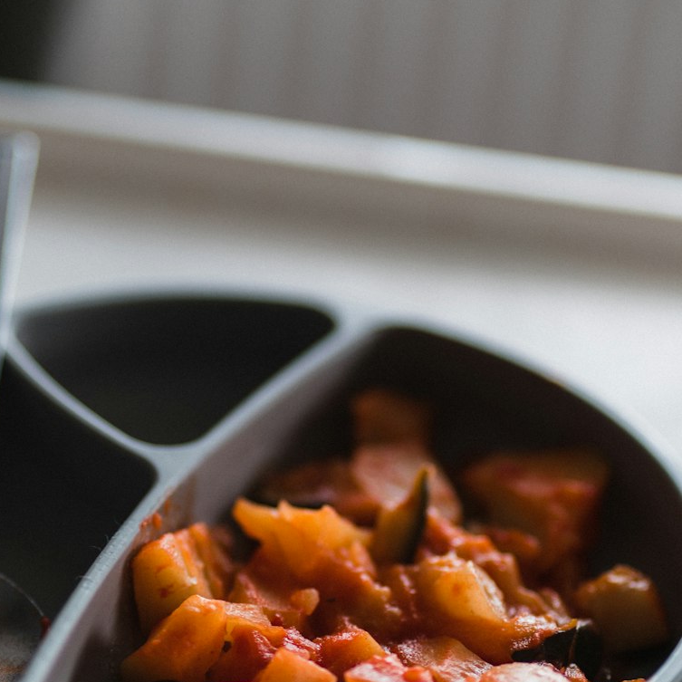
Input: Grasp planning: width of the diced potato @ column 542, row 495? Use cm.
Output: 2.4
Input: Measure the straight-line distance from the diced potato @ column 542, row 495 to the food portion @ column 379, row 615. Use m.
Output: 0.053
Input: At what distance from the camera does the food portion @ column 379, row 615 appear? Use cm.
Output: 39.9
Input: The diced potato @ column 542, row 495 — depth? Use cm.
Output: 43.5
